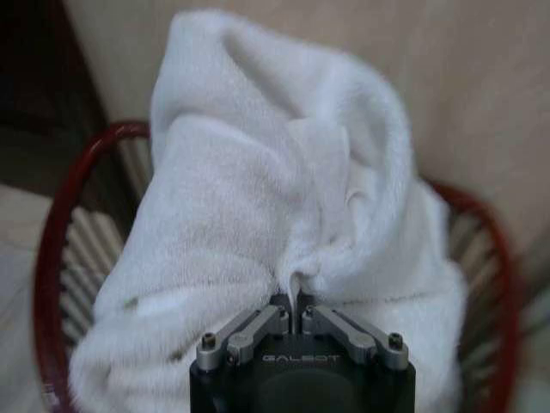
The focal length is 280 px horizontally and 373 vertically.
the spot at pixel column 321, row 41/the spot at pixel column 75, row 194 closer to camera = spot at pixel column 321, row 41
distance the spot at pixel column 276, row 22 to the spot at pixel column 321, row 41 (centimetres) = 4.3
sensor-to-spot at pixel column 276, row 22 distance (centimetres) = 25.0
